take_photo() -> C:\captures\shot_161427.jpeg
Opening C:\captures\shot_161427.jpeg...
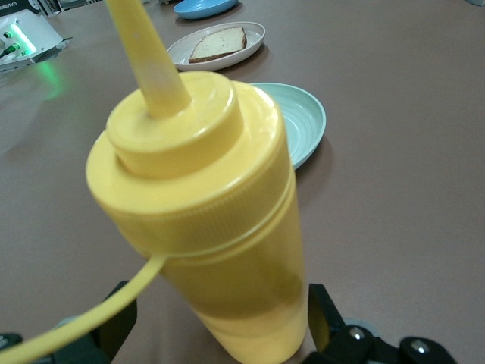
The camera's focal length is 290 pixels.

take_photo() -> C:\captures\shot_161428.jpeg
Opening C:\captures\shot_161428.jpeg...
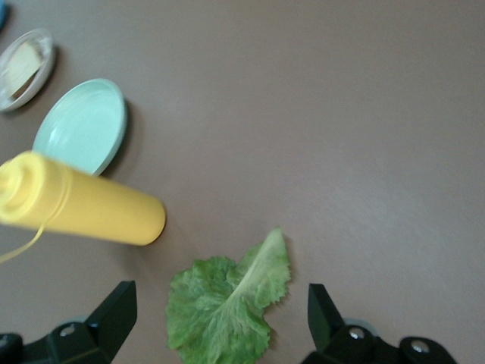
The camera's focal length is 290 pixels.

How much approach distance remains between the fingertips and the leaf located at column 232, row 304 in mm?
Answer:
116 mm
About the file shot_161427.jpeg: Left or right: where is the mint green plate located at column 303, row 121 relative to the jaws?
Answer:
right
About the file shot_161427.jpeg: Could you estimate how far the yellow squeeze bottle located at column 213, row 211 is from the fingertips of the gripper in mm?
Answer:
106 mm
